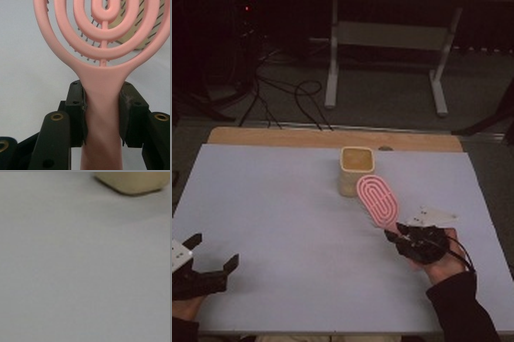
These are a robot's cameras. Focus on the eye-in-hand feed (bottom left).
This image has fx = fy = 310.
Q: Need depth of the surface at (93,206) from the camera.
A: 370 millimeters.
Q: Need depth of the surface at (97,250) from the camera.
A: 296 millimeters.
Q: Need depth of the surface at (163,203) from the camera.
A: 403 millimeters.
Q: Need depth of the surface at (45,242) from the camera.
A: 292 millimeters.
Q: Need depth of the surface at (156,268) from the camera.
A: 288 millimeters.
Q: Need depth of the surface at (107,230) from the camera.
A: 330 millimeters.
